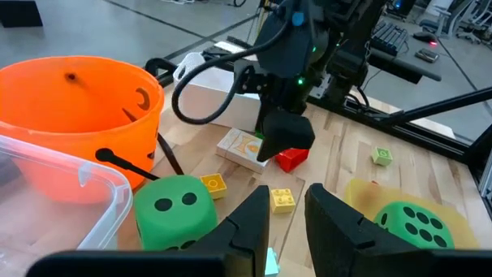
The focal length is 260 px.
Question: What vertical correction in the tool frame aligns the tool tip with the green die near (407, 219), in millimeters? Roughly is fine. Leave out the unit. Positive means down.
Answer: 147

Question: If you want to line up with the green die near (407, 219), is it a left or a right move?
Answer: right

Question: How far must the end effector move forward until its tips are level with the green die near (407, 219), in millimeters? Roughly is fine. Leave out the unit.
Answer: 192

Question: Camera view: the bucket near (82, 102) left or right of the gripper?
Answer: left

Question: Along the gripper's pointing direction, would the bucket lie beyond a 210 mm advance?
Answer: Yes

